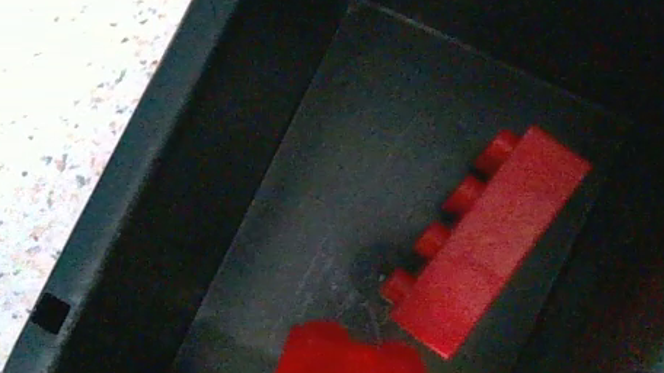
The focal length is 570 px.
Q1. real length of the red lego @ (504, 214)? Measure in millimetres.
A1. Estimated 63 millimetres.

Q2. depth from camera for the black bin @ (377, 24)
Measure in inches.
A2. Close to 7.4 inches.

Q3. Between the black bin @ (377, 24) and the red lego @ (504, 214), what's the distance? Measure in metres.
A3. I'd say 0.080 metres.

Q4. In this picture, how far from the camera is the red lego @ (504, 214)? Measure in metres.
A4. 0.150 metres or so.

